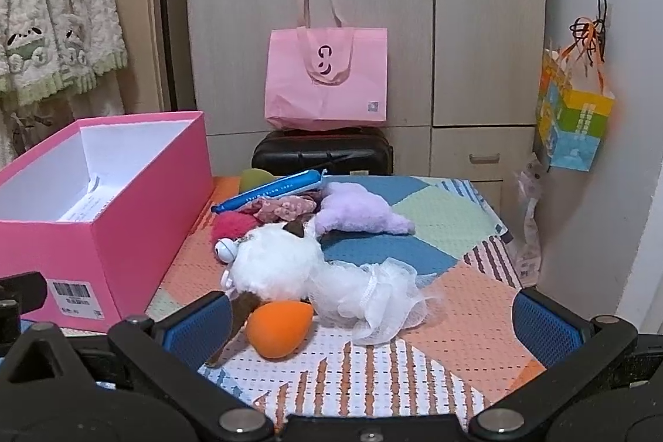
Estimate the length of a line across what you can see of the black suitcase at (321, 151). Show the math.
Real span: about 35.5 cm
Endpoints: (254, 151), (393, 151)
Apparent span = 393 - 254 = 139 px
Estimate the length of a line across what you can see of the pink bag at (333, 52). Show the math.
Real span: about 31.2 cm
Endpoints: (268, 51), (387, 53)
Apparent span = sqrt((387 - 268)^2 + (53 - 51)^2) = 119 px
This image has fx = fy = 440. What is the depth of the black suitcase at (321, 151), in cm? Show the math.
Distance from the camera = focal length * real span / apparent span = 440 * 35.5 / 139 = 112.4 cm
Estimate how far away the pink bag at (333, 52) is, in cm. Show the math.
Distance from the camera = focal length * real span / apparent span = 440 * 31.2 / 119 = 115.4 cm
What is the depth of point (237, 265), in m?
0.331
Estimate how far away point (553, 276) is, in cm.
121.2
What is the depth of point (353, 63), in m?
1.092
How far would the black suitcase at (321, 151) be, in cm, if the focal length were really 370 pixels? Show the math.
Distance from the camera = focal length * real span / apparent span = 370 * 35.5 / 139 = 94.5 cm
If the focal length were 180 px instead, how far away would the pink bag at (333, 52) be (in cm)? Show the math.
Distance from the camera = focal length * real span / apparent span = 180 * 31.2 / 119 = 47.2 cm
